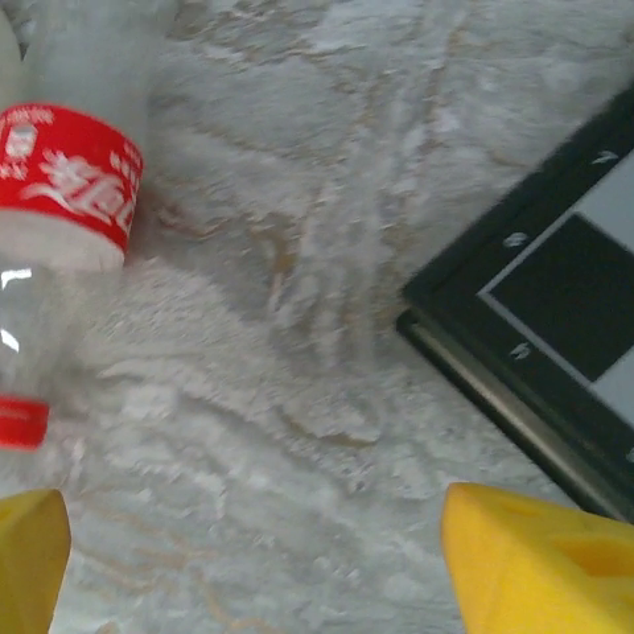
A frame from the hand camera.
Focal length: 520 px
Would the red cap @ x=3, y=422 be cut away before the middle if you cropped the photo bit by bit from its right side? no
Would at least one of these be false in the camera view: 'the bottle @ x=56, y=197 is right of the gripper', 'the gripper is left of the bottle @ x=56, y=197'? yes
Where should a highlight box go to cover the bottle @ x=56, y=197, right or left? left
